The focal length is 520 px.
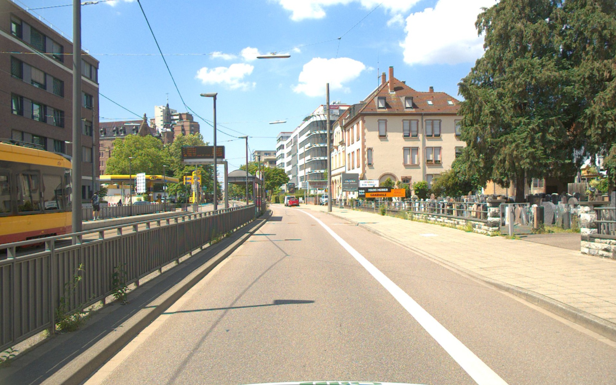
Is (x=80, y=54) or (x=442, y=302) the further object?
(x=442, y=302)

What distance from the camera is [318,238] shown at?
19.2 m

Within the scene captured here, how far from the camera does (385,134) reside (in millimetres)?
65692

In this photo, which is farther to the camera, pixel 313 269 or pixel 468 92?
pixel 468 92

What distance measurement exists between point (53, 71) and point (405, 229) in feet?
140

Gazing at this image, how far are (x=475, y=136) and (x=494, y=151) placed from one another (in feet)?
5.24

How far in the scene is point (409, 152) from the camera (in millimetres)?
66119

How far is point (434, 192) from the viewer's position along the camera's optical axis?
53.8 meters

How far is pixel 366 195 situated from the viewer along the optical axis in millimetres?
52424

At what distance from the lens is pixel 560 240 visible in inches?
574

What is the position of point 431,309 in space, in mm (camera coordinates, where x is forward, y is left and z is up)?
(7072, -1618, -1563)

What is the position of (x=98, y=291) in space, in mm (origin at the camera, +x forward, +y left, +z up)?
(6430, 2665, -1210)

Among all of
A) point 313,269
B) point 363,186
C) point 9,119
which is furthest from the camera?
point 363,186

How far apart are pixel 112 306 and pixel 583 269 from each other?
26.9ft

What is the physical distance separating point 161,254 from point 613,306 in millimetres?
7248

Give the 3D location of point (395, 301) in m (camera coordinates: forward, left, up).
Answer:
(7.50, -1.19, -1.54)

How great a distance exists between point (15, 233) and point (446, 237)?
1390 cm

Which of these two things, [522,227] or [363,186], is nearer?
[522,227]

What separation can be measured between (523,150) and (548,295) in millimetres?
17914

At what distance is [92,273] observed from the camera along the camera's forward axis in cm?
629

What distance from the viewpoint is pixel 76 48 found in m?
6.19

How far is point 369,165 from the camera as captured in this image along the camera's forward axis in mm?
65319

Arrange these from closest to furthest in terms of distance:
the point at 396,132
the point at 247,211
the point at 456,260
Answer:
the point at 456,260 < the point at 247,211 < the point at 396,132
